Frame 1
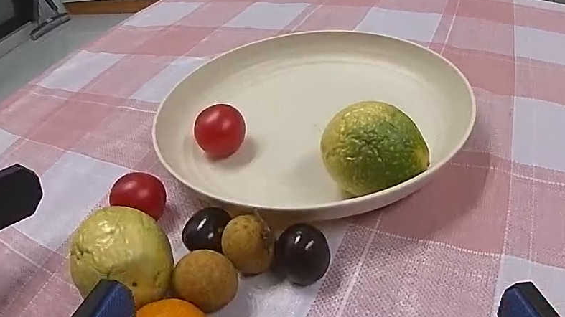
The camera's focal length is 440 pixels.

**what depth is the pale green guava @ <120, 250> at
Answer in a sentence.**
It's 15.9 cm away.

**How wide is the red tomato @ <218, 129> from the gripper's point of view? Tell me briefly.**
Around 3.2 cm across.

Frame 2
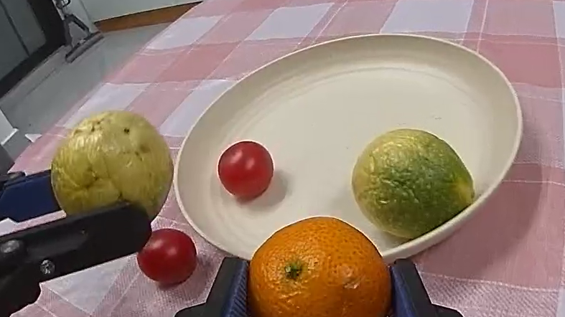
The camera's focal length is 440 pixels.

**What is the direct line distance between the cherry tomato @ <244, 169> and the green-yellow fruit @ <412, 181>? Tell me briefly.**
Approximately 10.0 cm.

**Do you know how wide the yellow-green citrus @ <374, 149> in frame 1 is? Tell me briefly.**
About 4.8 cm, judging by the image.

